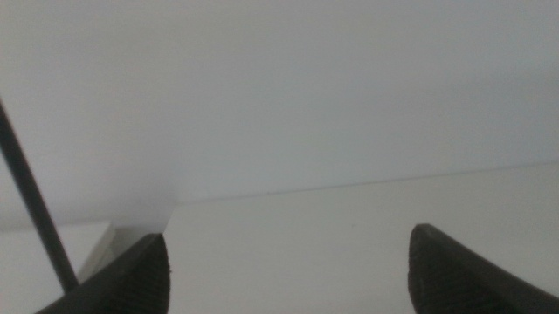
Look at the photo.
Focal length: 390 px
How much more forward travel do the fingers need to be level with the thin dark rod seen at (36,209) in millimetres?
275 millimeters
Checking alignment with the thin dark rod seen at (36,209): does the arm go left or right?
left
